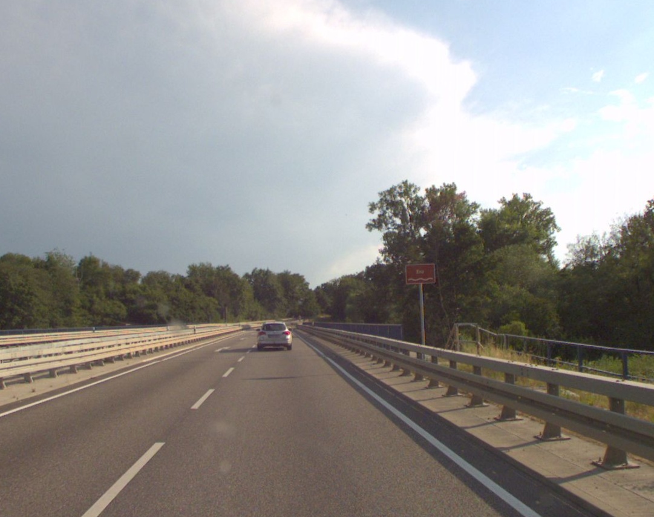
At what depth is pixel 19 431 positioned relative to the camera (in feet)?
25.0

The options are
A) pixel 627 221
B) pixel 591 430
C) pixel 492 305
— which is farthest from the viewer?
pixel 627 221

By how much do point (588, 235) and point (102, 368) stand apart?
7801 cm

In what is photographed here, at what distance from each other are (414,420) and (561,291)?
7880 centimetres

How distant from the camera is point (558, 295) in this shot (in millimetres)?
71957

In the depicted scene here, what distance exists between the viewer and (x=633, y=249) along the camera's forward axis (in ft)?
243

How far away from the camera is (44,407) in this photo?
394 inches

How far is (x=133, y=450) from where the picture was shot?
6.48 metres

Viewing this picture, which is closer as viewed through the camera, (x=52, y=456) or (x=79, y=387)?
(x=52, y=456)

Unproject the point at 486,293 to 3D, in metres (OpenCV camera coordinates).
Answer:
(16.22, 3.70, 62.46)

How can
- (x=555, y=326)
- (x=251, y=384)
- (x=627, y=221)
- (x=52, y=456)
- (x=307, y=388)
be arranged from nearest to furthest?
1. (x=52, y=456)
2. (x=307, y=388)
3. (x=251, y=384)
4. (x=555, y=326)
5. (x=627, y=221)

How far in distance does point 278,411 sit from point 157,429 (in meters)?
2.37

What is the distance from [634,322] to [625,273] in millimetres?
8645

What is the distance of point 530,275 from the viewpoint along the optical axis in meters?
76.7

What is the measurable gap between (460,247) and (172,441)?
59.0 meters

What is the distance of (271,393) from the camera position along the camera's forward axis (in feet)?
39.1

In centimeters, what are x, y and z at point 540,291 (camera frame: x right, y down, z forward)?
(2482, 407, 7172)

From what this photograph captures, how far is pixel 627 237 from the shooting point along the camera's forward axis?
77.2m

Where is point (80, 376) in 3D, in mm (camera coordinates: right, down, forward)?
(-6730, 3156, 15170)

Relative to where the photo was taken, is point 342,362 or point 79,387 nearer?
point 79,387

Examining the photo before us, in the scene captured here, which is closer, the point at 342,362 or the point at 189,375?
the point at 189,375

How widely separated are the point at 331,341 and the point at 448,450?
29.7 meters

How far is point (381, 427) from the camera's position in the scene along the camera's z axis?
325 inches
